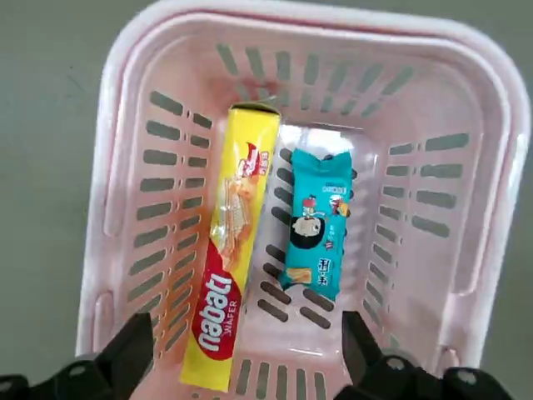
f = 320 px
1. which direction should the gripper slide sideways so it gets closer to the pink basket near (434, 93)?
[A] right
[B] left
A
2. If a person nudged the small teal snack near (322, 181) into line with the gripper, toward which side of the image would they nudge it?
[A] left
[B] right
A
3. Looking at this image, is the yellow-orange snack near (252, 127) placed to the right or the left of the pink basket near (434, 93)?
[A] left
[B] right
A
4. To end up at the small teal snack near (322, 181), does the pink basket near (434, 93) have to move farther from the camera or closer to it?
[A] closer
[B] farther
B
5. From what you can see on screen, is the small teal snack near (322, 181) up or down from the pink basket near (434, 93)?
[A] up
[B] down
B
